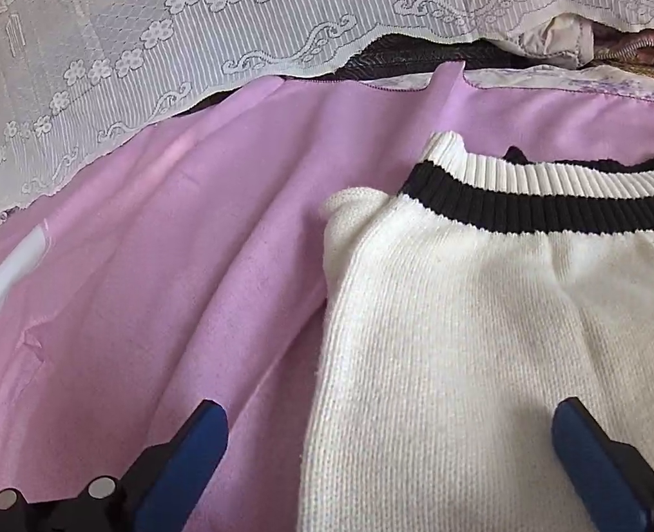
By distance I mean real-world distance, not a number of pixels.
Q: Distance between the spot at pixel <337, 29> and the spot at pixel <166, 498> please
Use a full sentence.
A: From the spot at pixel <337, 29> to the spot at pixel <166, 498> it is 0.485 metres.
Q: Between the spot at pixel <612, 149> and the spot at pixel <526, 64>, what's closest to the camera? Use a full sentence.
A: Measured from the camera, the closer of the spot at pixel <612, 149> and the spot at pixel <526, 64> is the spot at pixel <612, 149>.
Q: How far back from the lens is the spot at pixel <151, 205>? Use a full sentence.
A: The distance between the lens and the spot at pixel <151, 205> is 0.281 metres.
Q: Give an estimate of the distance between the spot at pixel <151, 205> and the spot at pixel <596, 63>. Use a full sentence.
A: Measured in 3D, the distance from the spot at pixel <151, 205> to the spot at pixel <596, 63> is 0.490 metres.
